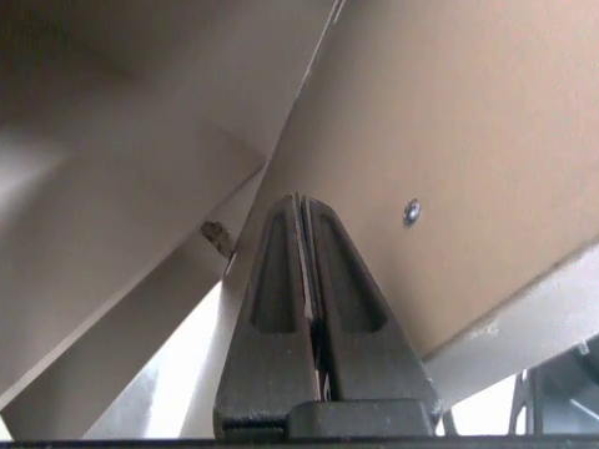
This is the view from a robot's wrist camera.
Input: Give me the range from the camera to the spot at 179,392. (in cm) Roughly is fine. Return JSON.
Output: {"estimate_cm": 69}
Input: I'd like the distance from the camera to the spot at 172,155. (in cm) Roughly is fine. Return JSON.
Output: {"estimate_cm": 47}
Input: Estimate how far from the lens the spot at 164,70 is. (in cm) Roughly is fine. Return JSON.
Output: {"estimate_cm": 51}
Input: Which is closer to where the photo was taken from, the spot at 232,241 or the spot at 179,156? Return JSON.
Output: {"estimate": "spot at 179,156"}
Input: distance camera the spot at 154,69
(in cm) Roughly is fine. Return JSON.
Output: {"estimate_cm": 51}
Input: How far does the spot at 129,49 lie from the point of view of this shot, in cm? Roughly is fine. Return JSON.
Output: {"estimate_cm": 50}
